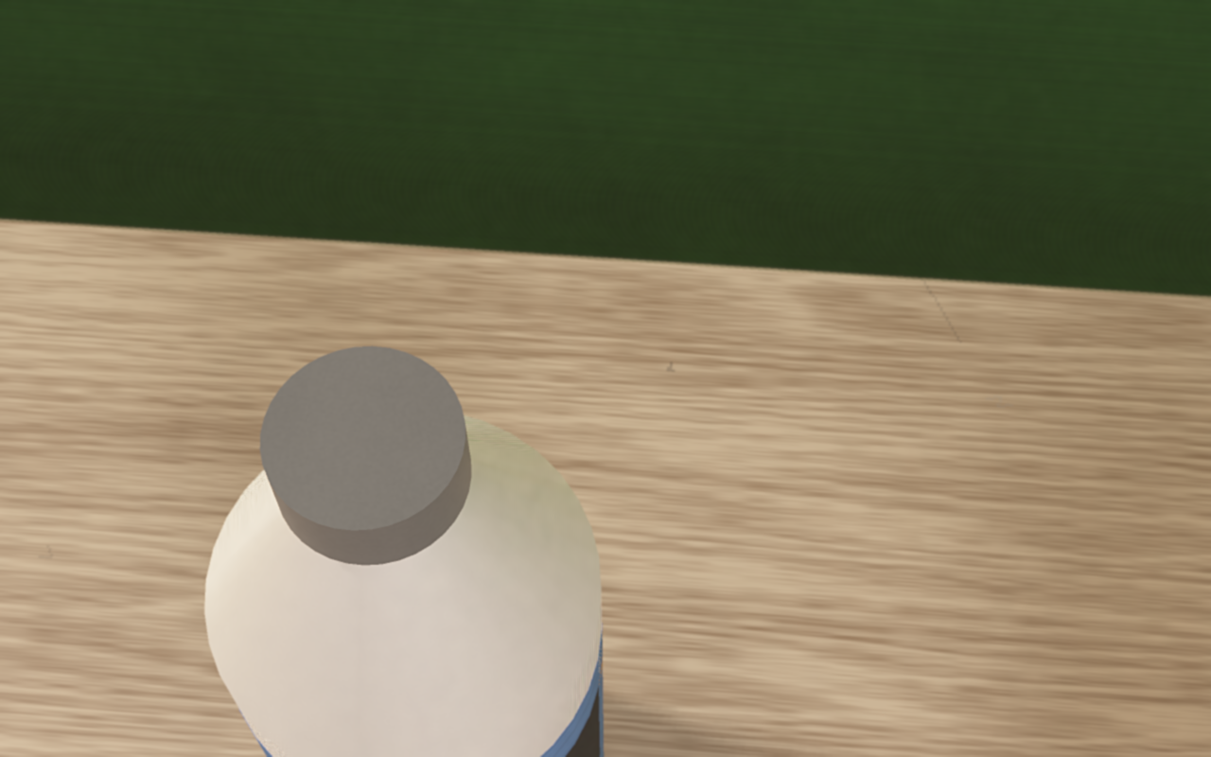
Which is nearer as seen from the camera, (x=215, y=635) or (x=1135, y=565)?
(x=215, y=635)

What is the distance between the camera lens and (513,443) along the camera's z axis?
0.320m

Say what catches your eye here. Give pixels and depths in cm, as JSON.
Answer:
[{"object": "bottle", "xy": [405, 578], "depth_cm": 27.6}]

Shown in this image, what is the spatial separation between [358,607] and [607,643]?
0.178m

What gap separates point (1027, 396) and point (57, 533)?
25.7 cm

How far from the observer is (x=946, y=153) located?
752 millimetres

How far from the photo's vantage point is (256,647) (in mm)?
296

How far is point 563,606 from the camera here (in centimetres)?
30.3

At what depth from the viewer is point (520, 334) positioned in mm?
492

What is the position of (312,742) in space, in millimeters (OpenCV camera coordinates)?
(-48, 60, 297)

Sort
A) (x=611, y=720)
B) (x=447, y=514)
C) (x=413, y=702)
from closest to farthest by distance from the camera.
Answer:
(x=447, y=514)
(x=413, y=702)
(x=611, y=720)

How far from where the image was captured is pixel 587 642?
0.308 meters

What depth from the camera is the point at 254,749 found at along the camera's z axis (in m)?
0.437

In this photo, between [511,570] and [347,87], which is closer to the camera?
[511,570]

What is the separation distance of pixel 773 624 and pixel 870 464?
0.052 m

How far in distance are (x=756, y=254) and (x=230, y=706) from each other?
44.4 centimetres

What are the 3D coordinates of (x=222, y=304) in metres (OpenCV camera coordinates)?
(-0.105, -0.020, 0.496)

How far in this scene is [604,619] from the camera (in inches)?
17.82
